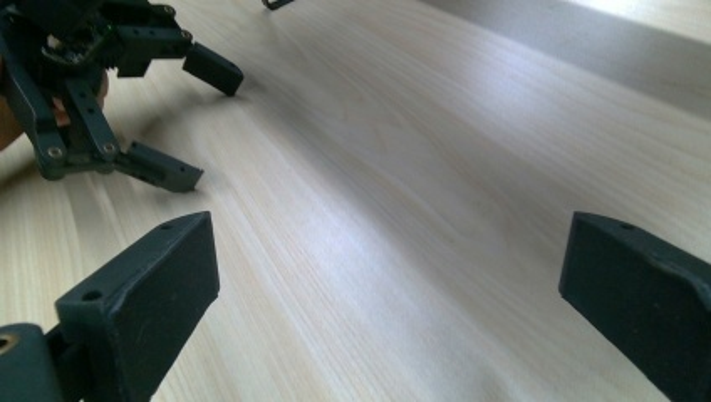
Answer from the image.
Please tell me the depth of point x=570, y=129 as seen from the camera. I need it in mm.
199
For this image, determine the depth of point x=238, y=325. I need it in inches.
6.4
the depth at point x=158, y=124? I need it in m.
0.261
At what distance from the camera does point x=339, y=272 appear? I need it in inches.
6.7
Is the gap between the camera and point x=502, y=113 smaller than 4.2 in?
no
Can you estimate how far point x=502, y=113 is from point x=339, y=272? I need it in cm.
13.5
